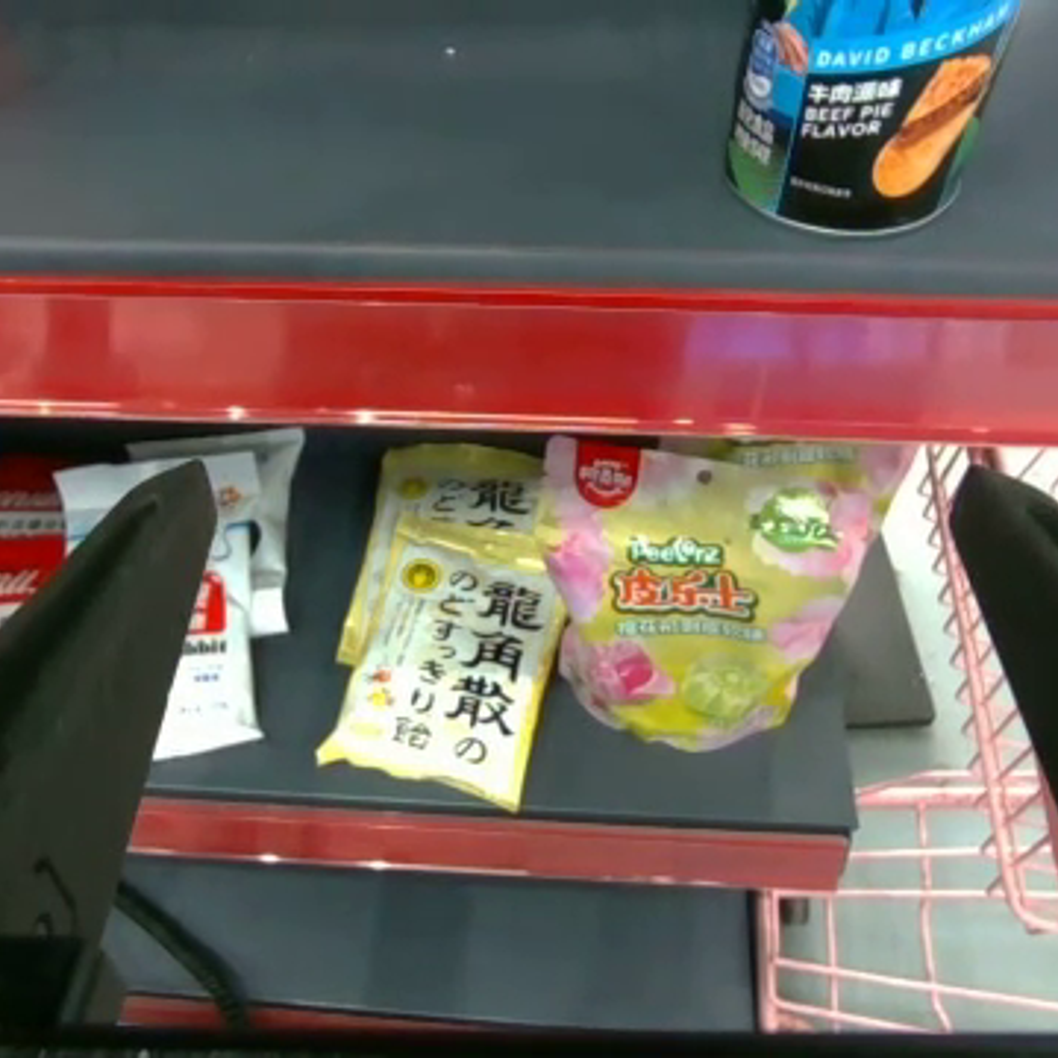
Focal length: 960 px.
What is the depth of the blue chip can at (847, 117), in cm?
24.1
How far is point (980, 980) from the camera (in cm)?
102.5
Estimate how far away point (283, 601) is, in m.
0.702
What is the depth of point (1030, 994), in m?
1.014
